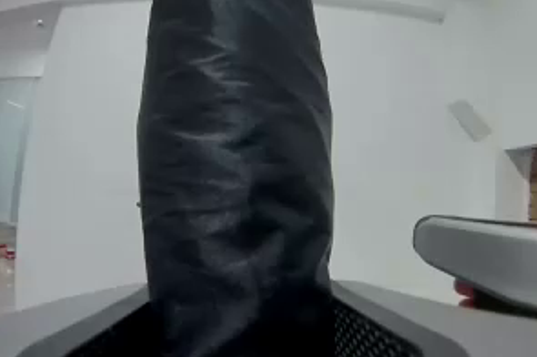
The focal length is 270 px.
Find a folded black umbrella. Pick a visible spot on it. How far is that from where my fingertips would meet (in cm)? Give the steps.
Where the fingertips would meet: at (259, 268), depth ≈ 11.0 cm
Folded black umbrella: at (230, 221), depth ≈ 7.4 cm
Forward = object depth − fingertip depth = 7.4 − 11.0 = -3.6 cm
Right of the fingertips ≈ -1.1 cm
Down from the fingertips ≈ -3.1 cm
Straight-line distance = √(forward² + right² + down²) = √((-3.6)² + (-1.1)² + (-3.1)²) = 4.9 cm
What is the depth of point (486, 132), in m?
1.109
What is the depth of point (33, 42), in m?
3.033
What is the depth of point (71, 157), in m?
1.457
